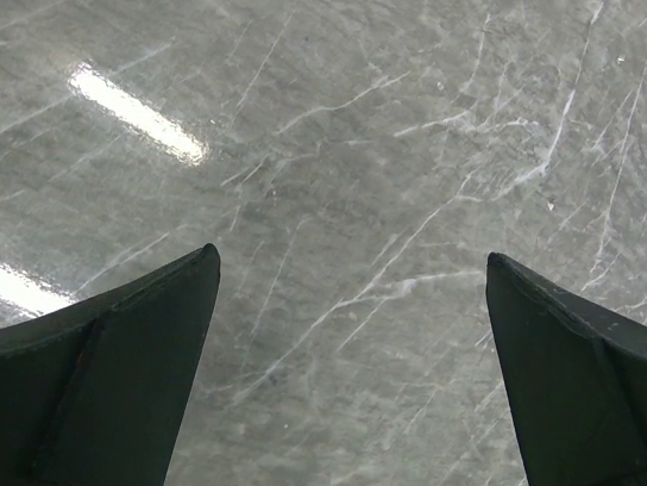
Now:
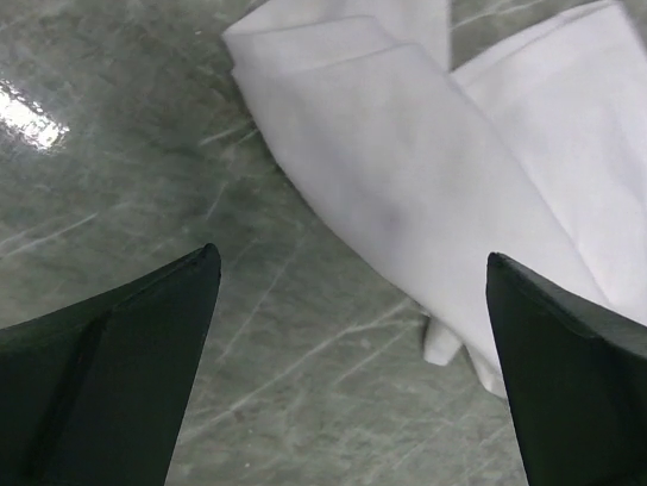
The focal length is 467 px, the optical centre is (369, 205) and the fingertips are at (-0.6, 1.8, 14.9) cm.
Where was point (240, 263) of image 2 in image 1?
[256, 259]
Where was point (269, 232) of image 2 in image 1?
[270, 236]
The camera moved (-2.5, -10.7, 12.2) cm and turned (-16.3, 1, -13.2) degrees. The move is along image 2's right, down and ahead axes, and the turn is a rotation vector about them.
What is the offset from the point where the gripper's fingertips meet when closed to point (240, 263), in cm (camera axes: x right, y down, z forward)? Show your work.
Match in image 1: (256, 259)
Lens distortion: small
Corrected for the turn = (256, 259) rotated by (16.3, -1, 13.2) degrees = (251, 97)
Disparity in y = 97 - 263 = -166 px
Pixels from centre = 97 - 205 = -108 px
Depth = (focal length × move down - pixels from centre × move ahead) / disparity = (467 × (-10.7) - (-108) × 12.2) / (-166) = (-4996.9 - (-1317.6)) / (-166) = -3679.3 / (-166) = 22.2 cm
Right of the camera = (x - centre x) × depth / focal length = (240 - 369) × 22.2 / 467 = -6.1 cm
Down from the camera = (y - centre y) × depth / focal length = (263 - 205) × 22.2 / 467 = 2.8 cm
Offset = (right, down, depth) - fingertips = (-6.1, 2.8, 22.2) - (-0.6, 1.8, 14.9) = (-5.5, 1.0, 7.3) cm
Would the fingertips close on that exact spot? no
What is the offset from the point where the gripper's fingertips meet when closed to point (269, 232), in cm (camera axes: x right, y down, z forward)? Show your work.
Match in image 1: (270, 236)
Lens distortion: small
Corrected for the turn = (270, 236) rotated by (16.3, -1, 13.2) degrees = (270, 77)
Disparity in y = 77 - 232 = -155 px
Pixels from centre = 77 - 205 = -128 px
Depth = (focal length × move down - pixels from centre × move ahead) / disparity = (467 × (-10.7) - (-128) × 12.2) / (-155) = (-4996.9 - (-1561.6)) / (-155) = -3435.3 / (-155) = 22.2 cm
Right of the camera = (x - centre x) × depth / focal length = (269 - 369) × 22.2 / 467 = -4.8 cm
Down from the camera = (y - centre y) × depth / focal length = (232 - 205) × 22.2 / 467 = 1.3 cm
Offset = (right, down, depth) - fingertips = (-4.8, 1.3, 22.2) - (-0.6, 1.8, 14.9) = (-4.2, -0.5, 7.3) cm
Would the fingertips close on that exact spot? no
